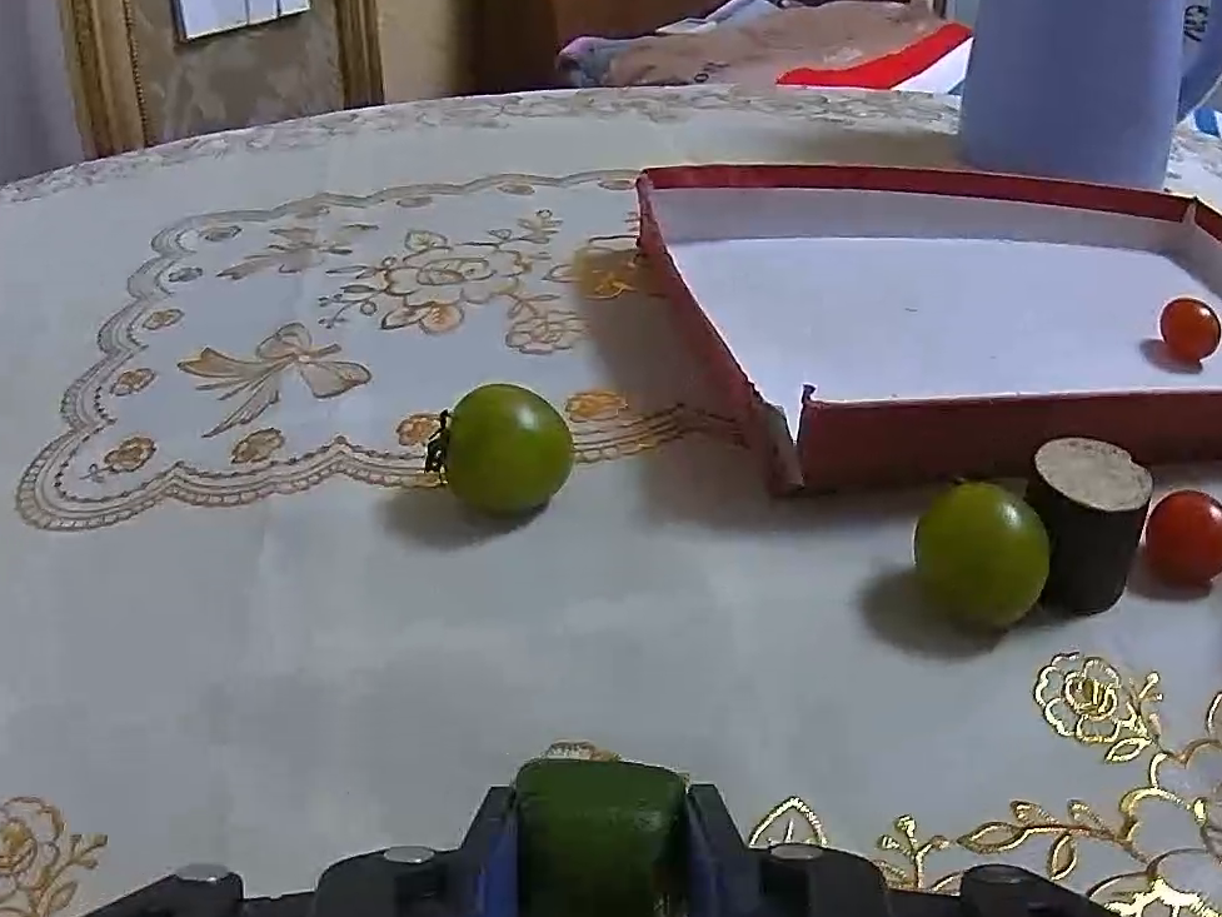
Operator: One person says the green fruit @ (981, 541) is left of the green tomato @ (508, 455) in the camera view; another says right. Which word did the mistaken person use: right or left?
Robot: left
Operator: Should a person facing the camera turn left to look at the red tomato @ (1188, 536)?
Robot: yes
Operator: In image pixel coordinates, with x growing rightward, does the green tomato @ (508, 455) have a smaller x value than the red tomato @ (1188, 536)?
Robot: yes
